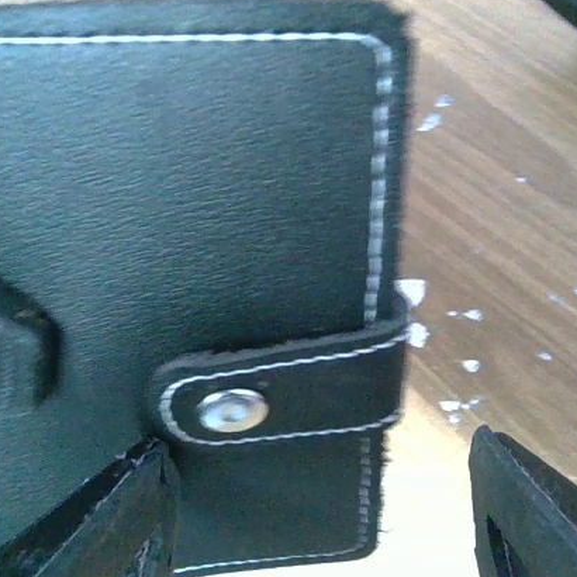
**Question:** Sideways and up-down adjustment to point the claw at the black cover at pixel <172, 169>? Answer in centimetres. Return JSON. Use signs: + is right and up.
**Answer:** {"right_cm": -1.8, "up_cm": 5.5}

